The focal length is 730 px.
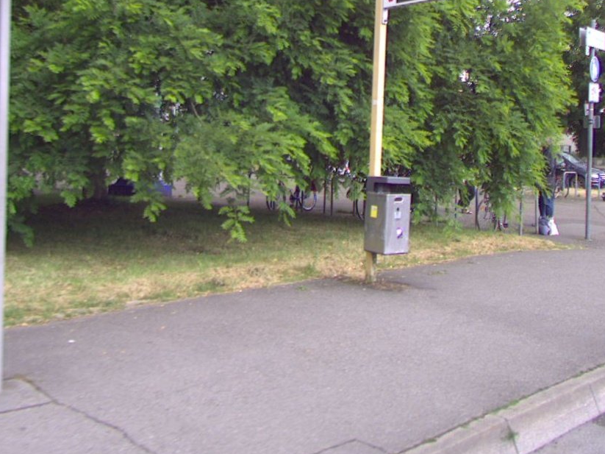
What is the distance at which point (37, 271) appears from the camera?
705 centimetres

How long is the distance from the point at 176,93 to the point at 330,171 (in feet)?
8.87

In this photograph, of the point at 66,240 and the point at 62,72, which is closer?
the point at 62,72

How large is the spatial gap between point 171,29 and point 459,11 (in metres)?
4.17

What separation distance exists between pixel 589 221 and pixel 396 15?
914 cm

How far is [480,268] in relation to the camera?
8.14 meters

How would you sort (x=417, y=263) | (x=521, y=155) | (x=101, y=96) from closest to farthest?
(x=101, y=96) < (x=417, y=263) < (x=521, y=155)

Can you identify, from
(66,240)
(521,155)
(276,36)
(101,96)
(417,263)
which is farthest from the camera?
(521,155)

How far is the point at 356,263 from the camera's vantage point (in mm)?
8060

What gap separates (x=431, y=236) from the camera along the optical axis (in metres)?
10.3

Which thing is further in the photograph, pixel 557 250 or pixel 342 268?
pixel 557 250

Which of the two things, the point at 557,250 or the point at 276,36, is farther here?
the point at 557,250

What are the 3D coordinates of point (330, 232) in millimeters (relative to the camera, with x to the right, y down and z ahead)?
(390, 60, 10656)

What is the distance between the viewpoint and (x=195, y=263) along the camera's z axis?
7.48m

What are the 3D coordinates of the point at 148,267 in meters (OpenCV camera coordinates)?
(-1.50, 0.37, 7.07)

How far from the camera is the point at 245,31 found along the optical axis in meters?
7.90

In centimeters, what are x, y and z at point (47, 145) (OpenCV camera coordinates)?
(-275, -84, 762)

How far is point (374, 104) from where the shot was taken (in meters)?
8.56

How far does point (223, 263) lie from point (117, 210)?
5.55m

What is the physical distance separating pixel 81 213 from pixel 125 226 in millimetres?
1704

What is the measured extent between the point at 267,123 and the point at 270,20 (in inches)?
42.4

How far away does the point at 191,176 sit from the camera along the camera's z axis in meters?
6.57

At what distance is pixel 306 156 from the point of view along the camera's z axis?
8.53m
